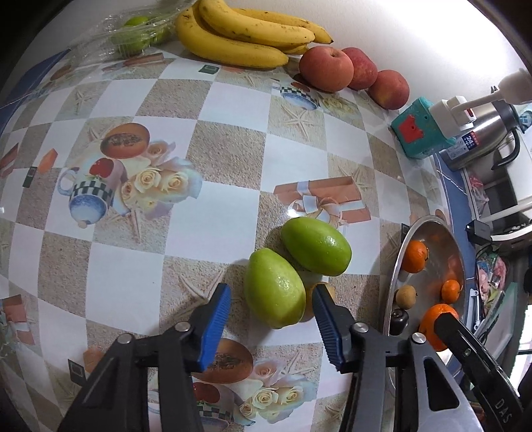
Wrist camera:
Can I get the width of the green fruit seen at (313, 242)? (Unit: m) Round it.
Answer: 0.04 m
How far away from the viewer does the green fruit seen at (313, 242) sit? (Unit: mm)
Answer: 138 mm
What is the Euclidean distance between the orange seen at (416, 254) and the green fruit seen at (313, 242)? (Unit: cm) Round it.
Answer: 13 cm
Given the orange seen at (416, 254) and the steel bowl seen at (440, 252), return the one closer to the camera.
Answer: the orange
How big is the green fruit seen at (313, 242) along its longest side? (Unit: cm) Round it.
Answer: 6 cm
